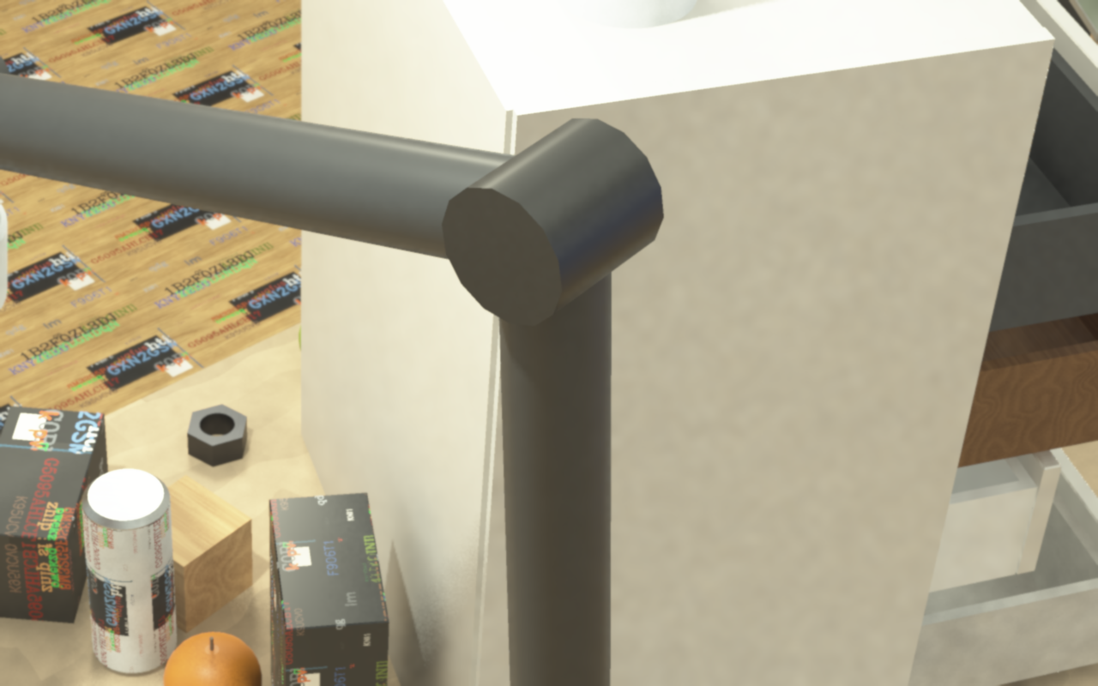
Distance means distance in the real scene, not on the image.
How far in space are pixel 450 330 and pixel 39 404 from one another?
195.3 cm

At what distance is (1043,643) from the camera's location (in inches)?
62.31

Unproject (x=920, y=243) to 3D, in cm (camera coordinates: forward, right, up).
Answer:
(129.1, 19.3, 5.2)

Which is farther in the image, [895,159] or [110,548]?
[110,548]

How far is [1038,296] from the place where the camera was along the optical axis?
4.511ft

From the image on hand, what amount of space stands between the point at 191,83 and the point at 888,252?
259.4 cm

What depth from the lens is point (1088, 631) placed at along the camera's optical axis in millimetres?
1591

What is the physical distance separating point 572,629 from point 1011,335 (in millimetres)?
572

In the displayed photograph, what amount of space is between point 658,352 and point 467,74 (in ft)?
0.597

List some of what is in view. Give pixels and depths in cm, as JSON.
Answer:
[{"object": "box", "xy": [45, 509], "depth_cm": 157.1}, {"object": "nut", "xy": [217, 425], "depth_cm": 174.3}]

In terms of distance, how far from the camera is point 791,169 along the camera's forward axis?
1.229m

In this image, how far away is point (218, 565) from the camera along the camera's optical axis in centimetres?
159.2

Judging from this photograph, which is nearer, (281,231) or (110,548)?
(110,548)

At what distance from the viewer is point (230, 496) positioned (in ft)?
5.581

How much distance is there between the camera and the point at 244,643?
1532 millimetres

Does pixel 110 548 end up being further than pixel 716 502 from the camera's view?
Yes

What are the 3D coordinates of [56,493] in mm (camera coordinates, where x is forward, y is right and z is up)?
(1583, -315, -96)

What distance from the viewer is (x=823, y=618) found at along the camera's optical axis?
146.2cm
